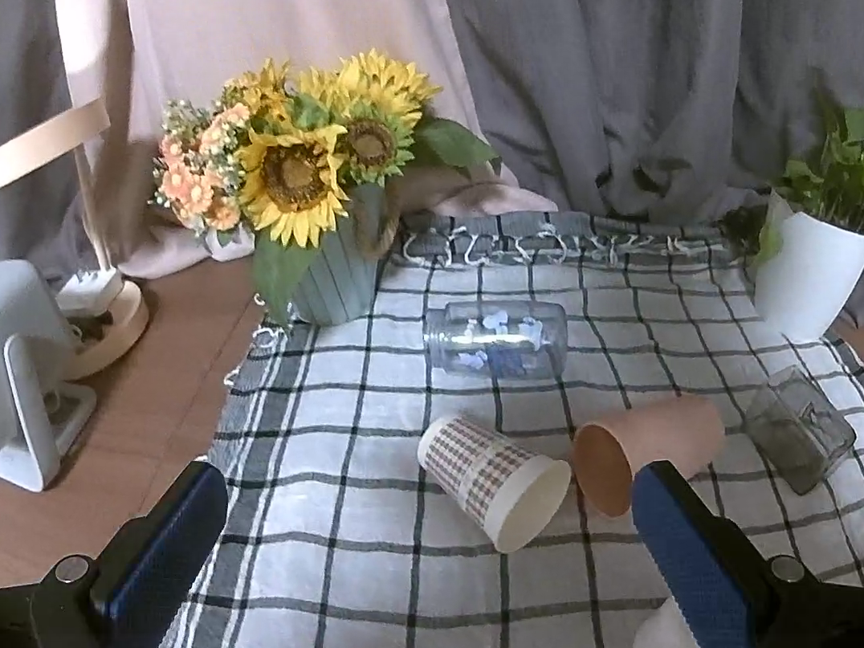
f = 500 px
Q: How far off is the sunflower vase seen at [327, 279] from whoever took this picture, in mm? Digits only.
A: 491
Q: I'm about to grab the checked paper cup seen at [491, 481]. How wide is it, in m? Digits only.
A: 0.058
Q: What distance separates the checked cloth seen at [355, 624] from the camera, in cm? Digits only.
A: 27.0
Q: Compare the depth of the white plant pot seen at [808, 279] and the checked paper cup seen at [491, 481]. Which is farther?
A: white plant pot
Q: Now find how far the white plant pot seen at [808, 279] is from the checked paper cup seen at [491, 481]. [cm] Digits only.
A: 42.4
